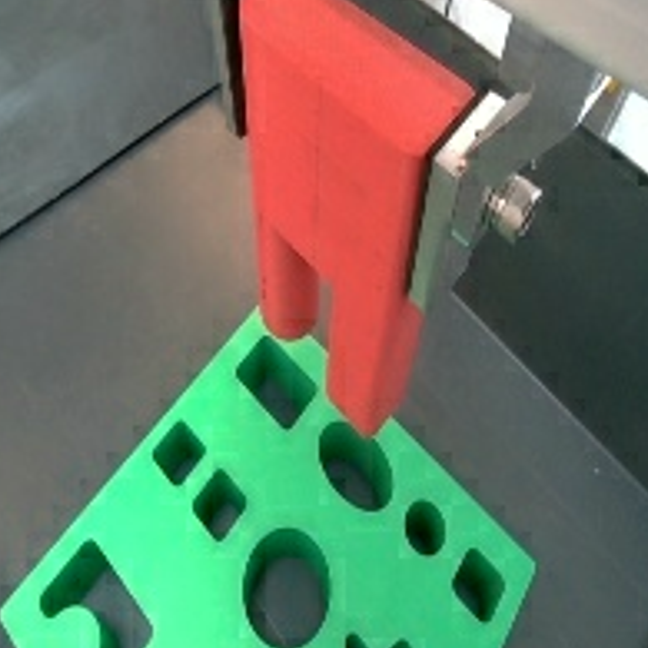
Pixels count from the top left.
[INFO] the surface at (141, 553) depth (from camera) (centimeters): 32.2
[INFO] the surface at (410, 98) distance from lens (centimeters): 11.3
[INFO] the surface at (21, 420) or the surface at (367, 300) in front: surface at (367, 300)
